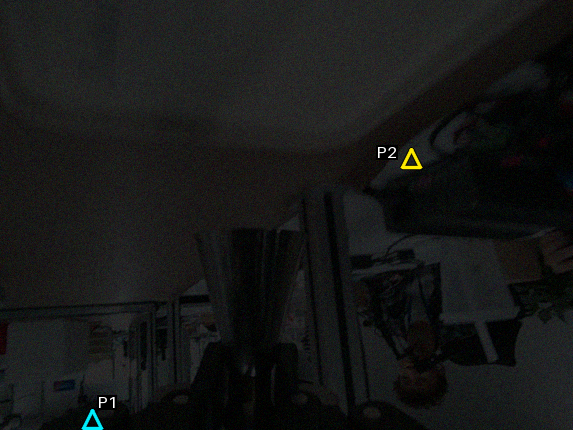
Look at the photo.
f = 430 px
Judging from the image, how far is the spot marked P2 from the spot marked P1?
~14.6 inches
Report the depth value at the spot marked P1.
~4.1 inches
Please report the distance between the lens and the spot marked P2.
~16.3 inches
